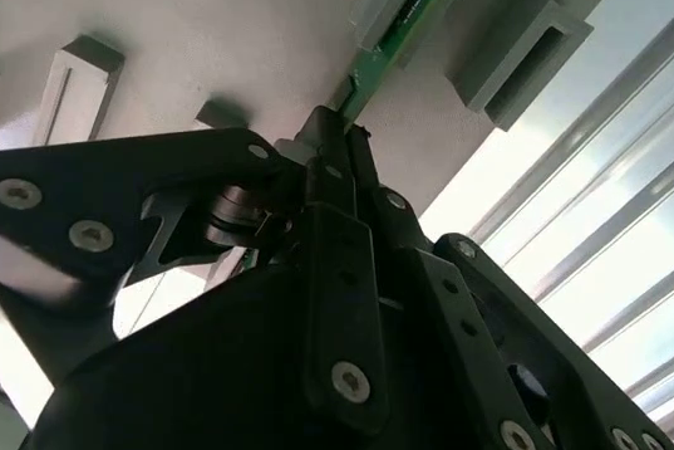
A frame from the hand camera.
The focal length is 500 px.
Query: Can I get the width of the grey holder block at (534,37)? Answer in a sentence.
Result: To grasp the grey holder block at (534,37), the gripper must open about 3.6 cm.
